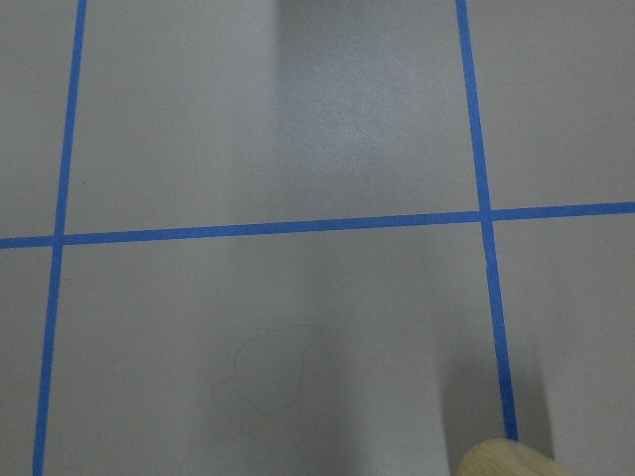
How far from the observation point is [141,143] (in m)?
0.454

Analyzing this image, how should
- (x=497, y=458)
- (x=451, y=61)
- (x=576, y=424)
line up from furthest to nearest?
(x=451, y=61), (x=576, y=424), (x=497, y=458)

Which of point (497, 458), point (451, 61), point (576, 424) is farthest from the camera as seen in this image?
point (451, 61)

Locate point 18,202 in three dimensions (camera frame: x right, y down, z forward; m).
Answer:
(-0.297, -0.033, 0.452)

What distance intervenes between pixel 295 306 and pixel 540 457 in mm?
219

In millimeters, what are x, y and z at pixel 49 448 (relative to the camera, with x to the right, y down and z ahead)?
(-236, 186, 400)

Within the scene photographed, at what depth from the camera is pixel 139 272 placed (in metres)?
0.427

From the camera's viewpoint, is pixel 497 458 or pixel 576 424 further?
pixel 576 424

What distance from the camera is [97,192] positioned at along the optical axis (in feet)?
1.468

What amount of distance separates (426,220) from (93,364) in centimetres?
32.6

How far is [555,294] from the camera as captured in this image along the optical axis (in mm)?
390

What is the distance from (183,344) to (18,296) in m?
0.169

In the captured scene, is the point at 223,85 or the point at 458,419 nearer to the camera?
the point at 458,419

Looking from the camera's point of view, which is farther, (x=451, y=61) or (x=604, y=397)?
(x=451, y=61)

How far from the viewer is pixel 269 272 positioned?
41.6 centimetres

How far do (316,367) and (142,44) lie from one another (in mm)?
372

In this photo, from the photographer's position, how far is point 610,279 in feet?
1.275

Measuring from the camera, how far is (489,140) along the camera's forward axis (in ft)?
1.389

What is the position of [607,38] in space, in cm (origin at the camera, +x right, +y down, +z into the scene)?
(27.5, -18.9, 43.4)

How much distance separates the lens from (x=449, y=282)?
1.312 ft

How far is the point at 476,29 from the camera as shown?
44.8 cm

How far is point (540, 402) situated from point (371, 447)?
5.61 inches

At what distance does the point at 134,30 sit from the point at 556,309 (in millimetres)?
493
